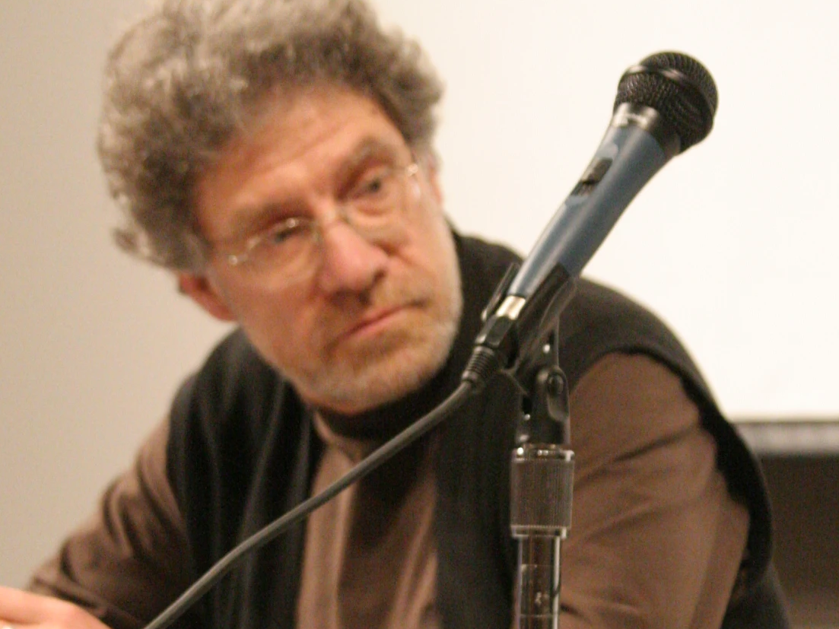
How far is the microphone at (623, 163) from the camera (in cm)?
225.3
